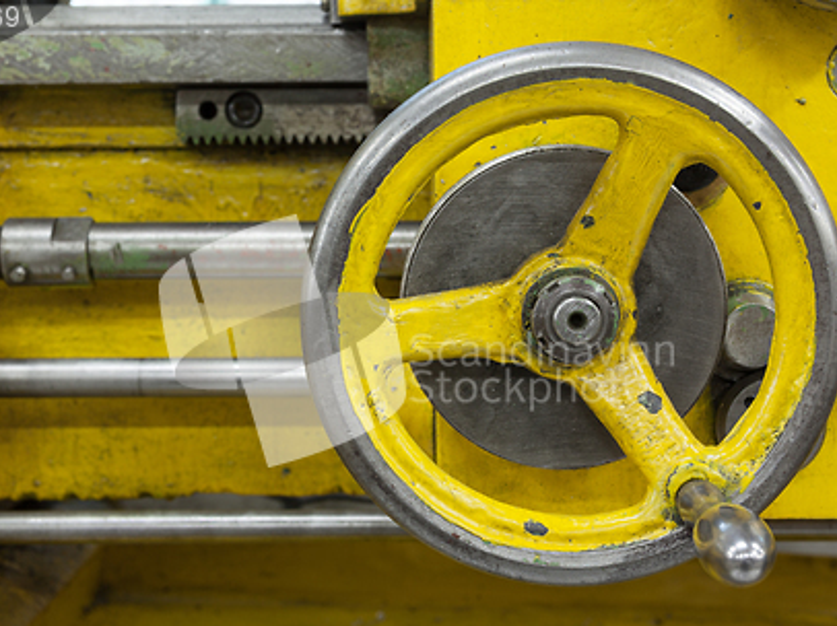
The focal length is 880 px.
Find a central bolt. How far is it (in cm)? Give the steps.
Position in the image: (572, 316)
Edge pixels: (528, 338), (613, 293)
Apparent span = sqrt((613 - 528)^2 + (338 - 293)^2) = 96 px
True span: about 3.7 cm
Depth = focal length * true span / apparent span = 880 * 3.7 / 96 = 33.9 cm
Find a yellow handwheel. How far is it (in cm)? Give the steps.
Position in the image: (572, 307)
Edge pixels: (353, 472), (790, 147)
Apparent span = sqrt((790 - 353)^2 + (472 - 147)^2) = 545 px
True span: about 20.7 cm
Depth = focal length * true span / apparent span = 880 * 20.7 / 545 = 33.4 cm
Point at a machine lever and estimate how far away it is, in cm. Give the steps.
Position in the image: (726, 534)
Edge pixels: (685, 484), (763, 577)
Apparent span = sqrt((763 - 685)^2 + (577 - 484)^2) = 121 px
True span: about 3.9 cm
Depth = focal length * true span / apparent span = 880 * 3.9 / 121 = 28.4 cm
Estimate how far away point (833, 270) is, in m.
0.328
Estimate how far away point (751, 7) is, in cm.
39.2
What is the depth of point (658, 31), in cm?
39.3
